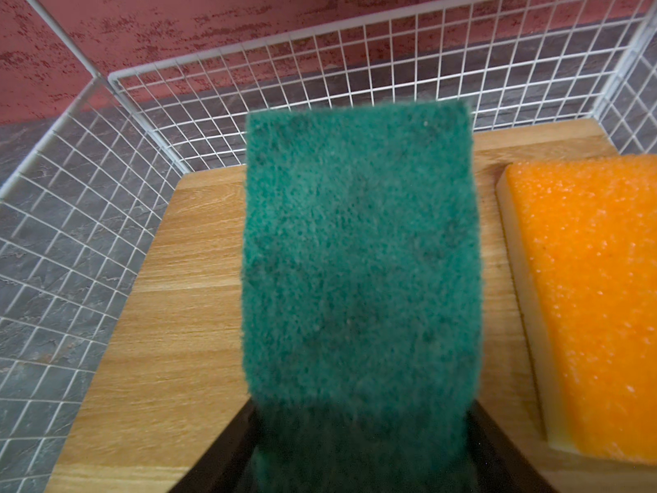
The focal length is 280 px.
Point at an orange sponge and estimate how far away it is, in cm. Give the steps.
Position in the image: (634, 298)
Edges: (620, 156), (639, 463)
Span in the image = sqrt((639 - 620)^2 + (463 - 156)^2) = 308 px
Physical span: about 11.7 cm
Depth = focal length * physical span / span in the image = 280 * 11.7 / 308 = 10.6 cm
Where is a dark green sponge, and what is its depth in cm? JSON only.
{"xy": [361, 255], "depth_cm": 7.4}
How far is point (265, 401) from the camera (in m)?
0.073
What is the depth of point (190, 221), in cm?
18.4
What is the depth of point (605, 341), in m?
0.097
